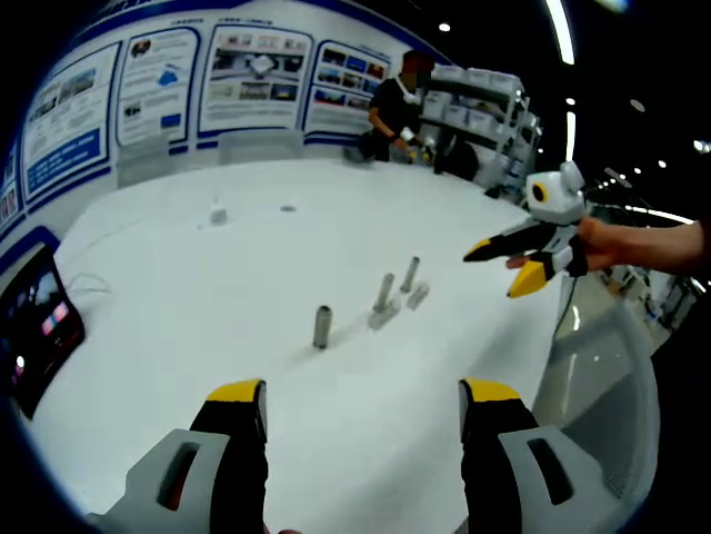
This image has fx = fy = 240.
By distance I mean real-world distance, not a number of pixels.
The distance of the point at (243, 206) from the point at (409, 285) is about forty-two centimetres.
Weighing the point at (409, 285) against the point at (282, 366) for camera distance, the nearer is the point at (282, 366).
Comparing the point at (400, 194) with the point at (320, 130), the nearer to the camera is the point at (400, 194).
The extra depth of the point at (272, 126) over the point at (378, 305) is one hundred forty-six centimetres.
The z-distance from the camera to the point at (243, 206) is fifty centimetres.
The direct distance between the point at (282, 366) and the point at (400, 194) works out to seventy-three centimetres.
